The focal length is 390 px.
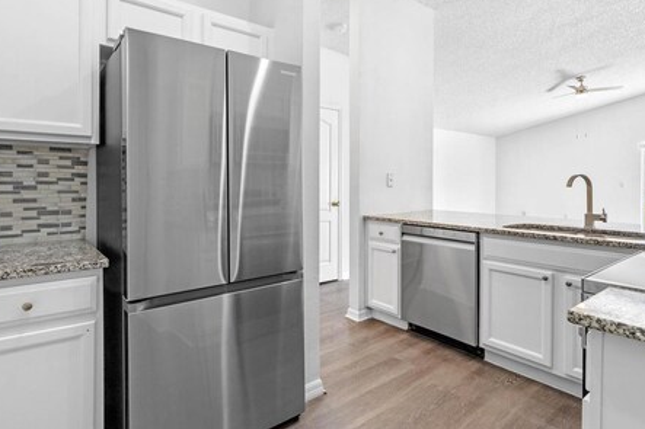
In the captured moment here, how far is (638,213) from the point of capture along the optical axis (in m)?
7.61

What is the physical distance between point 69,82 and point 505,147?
9.38m

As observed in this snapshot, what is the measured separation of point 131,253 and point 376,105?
2.52 meters

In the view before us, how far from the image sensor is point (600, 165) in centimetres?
799

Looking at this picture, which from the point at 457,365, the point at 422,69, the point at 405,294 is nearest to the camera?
the point at 457,365

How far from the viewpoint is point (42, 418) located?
4.61 ft

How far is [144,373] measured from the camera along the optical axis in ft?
4.83

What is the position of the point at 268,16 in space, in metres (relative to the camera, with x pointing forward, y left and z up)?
(2.29, 0.33, 1.23)

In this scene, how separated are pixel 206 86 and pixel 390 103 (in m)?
2.30

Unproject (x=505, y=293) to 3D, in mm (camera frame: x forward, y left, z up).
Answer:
(2474, -1112, -467)

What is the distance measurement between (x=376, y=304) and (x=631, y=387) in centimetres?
261

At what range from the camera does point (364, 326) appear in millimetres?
3257

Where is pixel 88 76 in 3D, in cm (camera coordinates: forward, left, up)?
(164, 105, 62)

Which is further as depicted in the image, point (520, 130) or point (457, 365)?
point (520, 130)

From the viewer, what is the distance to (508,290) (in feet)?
8.07

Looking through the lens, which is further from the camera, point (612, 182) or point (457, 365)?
point (612, 182)

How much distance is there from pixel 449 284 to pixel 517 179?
738 cm

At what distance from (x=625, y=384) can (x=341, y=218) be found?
3.77m

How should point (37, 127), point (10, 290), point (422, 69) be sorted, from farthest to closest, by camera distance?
point (422, 69) → point (37, 127) → point (10, 290)

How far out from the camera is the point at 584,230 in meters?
2.51

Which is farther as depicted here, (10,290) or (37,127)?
(37,127)

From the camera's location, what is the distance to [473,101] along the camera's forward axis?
6020 millimetres

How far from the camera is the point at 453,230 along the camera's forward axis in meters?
2.74
